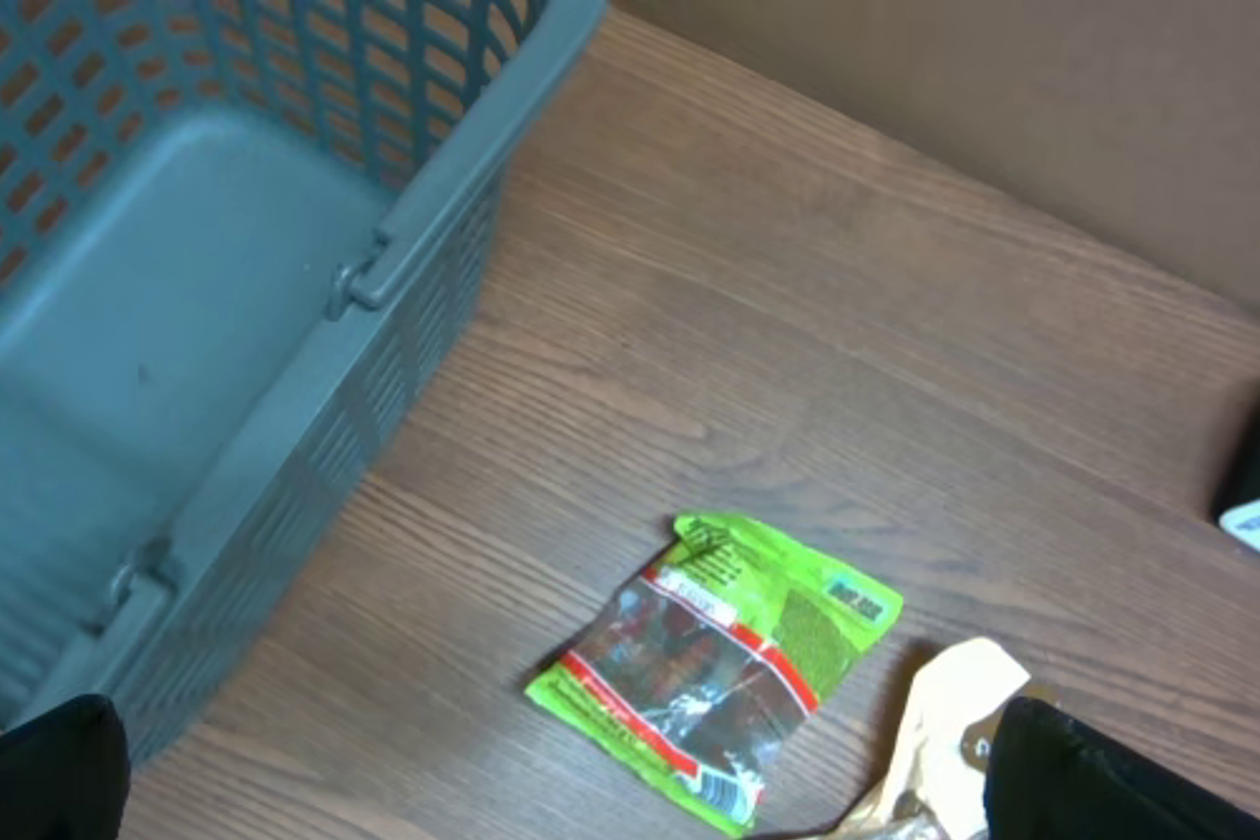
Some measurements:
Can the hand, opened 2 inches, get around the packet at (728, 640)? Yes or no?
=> no
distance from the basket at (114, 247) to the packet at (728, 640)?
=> I'd say 17.2 inches.
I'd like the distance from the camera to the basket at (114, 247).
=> About 19.9 inches from the camera.
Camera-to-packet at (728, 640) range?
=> Its depth is about 17.4 inches.
